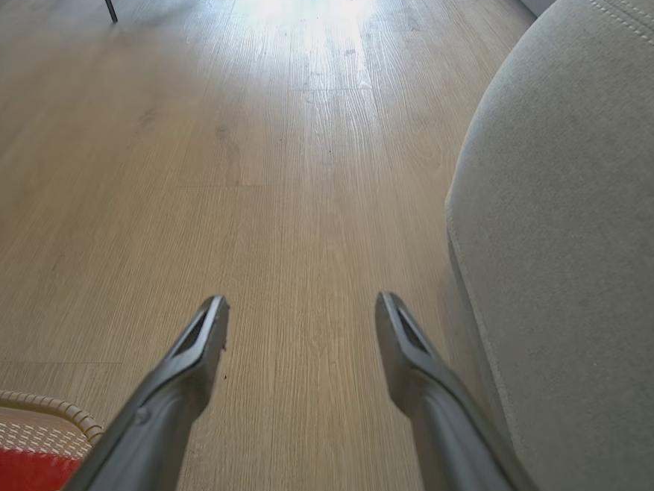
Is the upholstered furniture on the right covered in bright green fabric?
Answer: No, its fabric is grey.
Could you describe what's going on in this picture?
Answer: Two gripper fingers reach out over a wood-look floor with light reflecting off its far end. A rounded piece of grey upholstered furniture fills the right side. In the bottom left corner, part of a woven-looking item with a braided rim shows, along with something red.
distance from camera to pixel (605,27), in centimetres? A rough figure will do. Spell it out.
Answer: Twenty-one centimetres
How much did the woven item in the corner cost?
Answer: The photo can't tell me that.
